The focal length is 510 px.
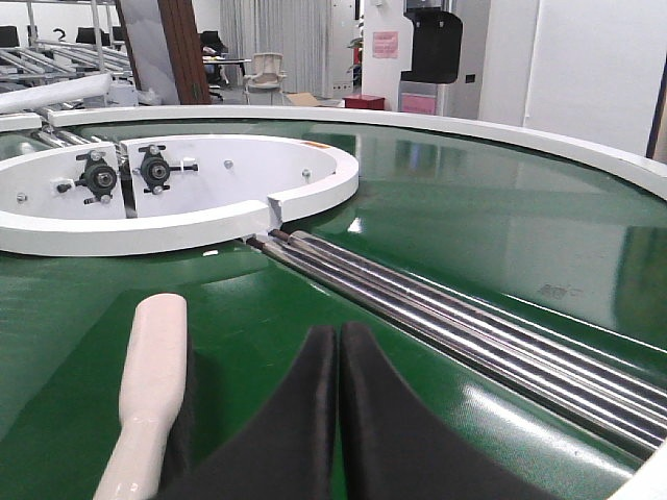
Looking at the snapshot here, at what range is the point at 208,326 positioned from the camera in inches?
18.47

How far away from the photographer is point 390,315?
0.49 metres

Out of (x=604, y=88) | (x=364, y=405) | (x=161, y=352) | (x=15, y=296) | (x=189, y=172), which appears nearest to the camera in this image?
(x=364, y=405)

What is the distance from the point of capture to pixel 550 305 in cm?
51.0

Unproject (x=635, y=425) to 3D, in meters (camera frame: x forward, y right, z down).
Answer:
(0.353, 0.204, 0.132)

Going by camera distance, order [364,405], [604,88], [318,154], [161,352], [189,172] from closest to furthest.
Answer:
1. [364,405]
2. [161,352]
3. [318,154]
4. [189,172]
5. [604,88]

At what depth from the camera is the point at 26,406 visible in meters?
0.37

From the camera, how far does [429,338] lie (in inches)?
17.80

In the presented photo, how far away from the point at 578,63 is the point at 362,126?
90.26 inches

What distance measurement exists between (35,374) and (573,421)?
40.0 cm

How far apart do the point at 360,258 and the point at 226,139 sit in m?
0.64

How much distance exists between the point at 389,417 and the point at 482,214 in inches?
28.64

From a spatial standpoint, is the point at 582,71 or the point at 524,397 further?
the point at 582,71

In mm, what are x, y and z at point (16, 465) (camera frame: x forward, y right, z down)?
(317, -196, 143)

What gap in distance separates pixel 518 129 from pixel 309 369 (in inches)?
51.72

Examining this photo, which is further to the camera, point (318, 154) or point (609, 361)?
point (318, 154)

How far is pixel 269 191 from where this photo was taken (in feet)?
3.68

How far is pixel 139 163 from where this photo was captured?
1080 mm

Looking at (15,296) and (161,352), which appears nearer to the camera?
(161,352)

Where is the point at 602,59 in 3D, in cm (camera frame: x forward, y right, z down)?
(308.7, 159.1, -103.1)

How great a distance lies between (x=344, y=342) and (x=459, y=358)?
13.22 inches

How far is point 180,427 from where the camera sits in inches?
11.90

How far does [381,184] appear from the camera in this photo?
92.6cm
